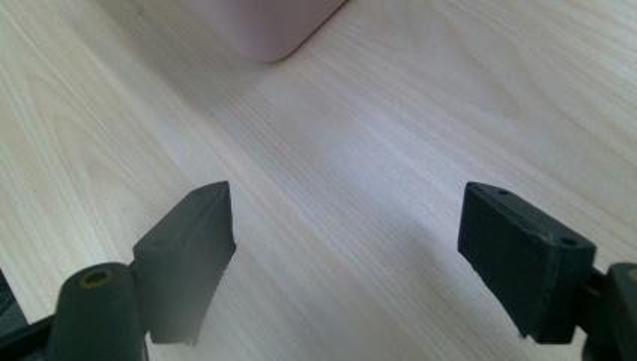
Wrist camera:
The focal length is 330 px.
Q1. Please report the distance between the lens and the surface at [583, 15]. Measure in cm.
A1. 15.4 cm

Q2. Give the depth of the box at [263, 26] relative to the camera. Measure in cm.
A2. 15.1 cm

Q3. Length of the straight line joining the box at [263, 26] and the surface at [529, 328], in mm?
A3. 150 mm

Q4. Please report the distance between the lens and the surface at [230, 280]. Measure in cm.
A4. 15.3 cm

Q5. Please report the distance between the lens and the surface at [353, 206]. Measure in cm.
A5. 15.1 cm

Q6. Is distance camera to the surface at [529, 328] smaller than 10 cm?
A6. yes

